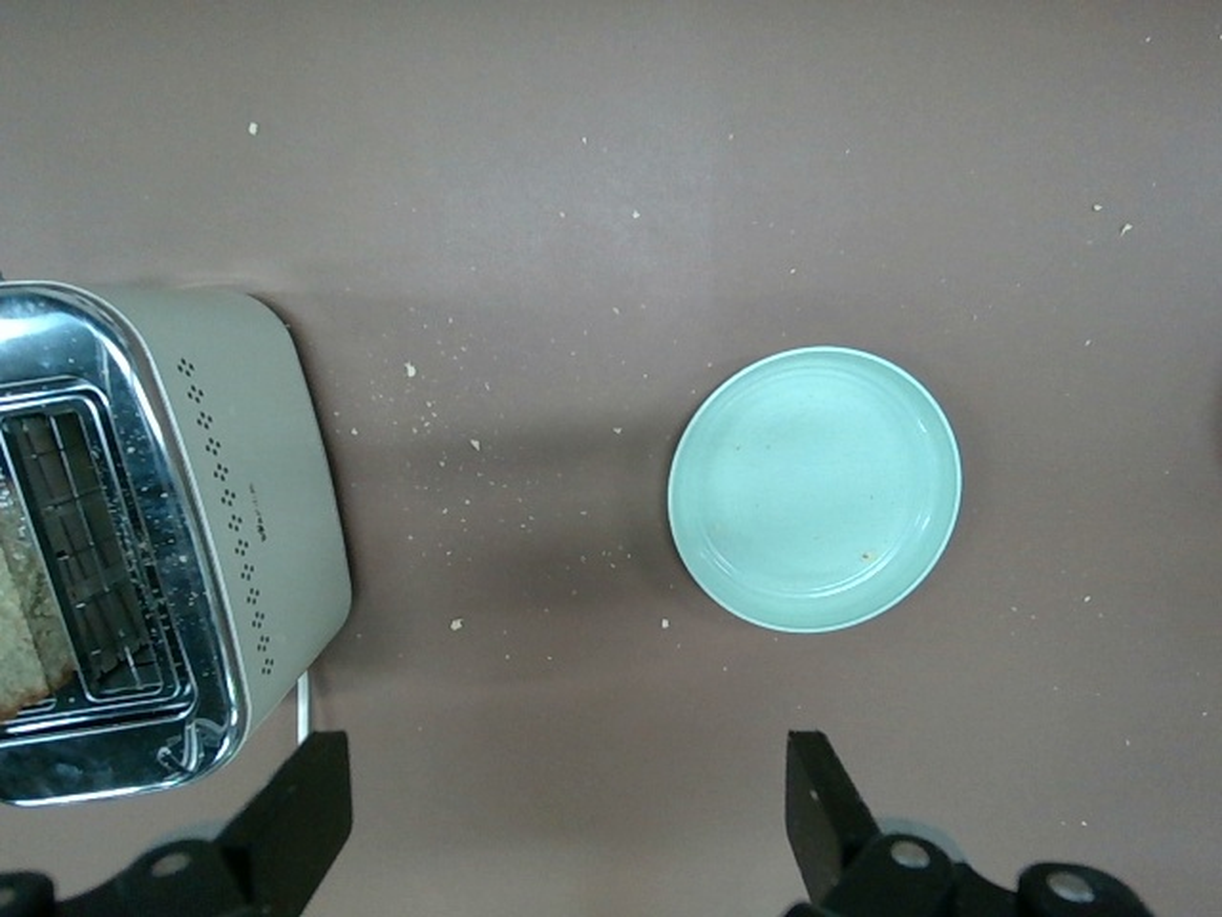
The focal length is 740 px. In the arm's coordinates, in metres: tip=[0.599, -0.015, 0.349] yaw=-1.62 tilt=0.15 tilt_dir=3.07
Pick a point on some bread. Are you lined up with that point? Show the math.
Bread: at (35, 650)
Spot straight below the gripper: (603, 434)
Error right in the image ≈ -0.258 m
Error up in the image ≈ -0.058 m
Image right, in the arm's axes = (cos(yaw), sin(yaw)) = (cos(-1.62), sin(-1.62)) = (-0.049, -0.999)
Image up, in the arm's axes = (-sin(yaw), cos(yaw)) = (0.999, -0.049)
Move = error right × image right + error up × image up = -0.258 × (-0.049, -0.999) + (-0.058) × (0.999, -0.049) = (-0.045, 0.261) m
Goal = tip + move = (0.599, -0.015) + (-0.045, 0.261) = (0.554, 0.246) m
Distance to move = √((-0.045)² + 0.261²) = 0.265 m
Lined up (within 0.02 m)? 0.265 ≥ 0.02, so no
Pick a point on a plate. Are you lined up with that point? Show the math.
Plate: at (816, 476)
Spot straight below the gripper: (603, 434)
Error right in the image ≈ 0.147 m
Error up in the image ≈ -0.032 m
Image right, in the arm's axes = (cos(yaw), sin(yaw)) = (cos(-1.62), sin(-1.62)) = (-0.049, -0.999)
Image up, in the arm's axes = (-sin(yaw), cos(yaw)) = (0.999, -0.049)
Move = error right × image right + error up × image up = 0.147 × (-0.049, -0.999) + (-0.032) × (0.999, -0.049) = (-0.039, -0.145) m
Goal = tip + move = (0.599, -0.015) + (-0.039, -0.145) = (0.560, -0.160) m
Distance to move = √((-0.039)² + (-0.145)²) = 0.150 m
Lined up (within 0.02 m)? 0.150 ≥ 0.02, so no
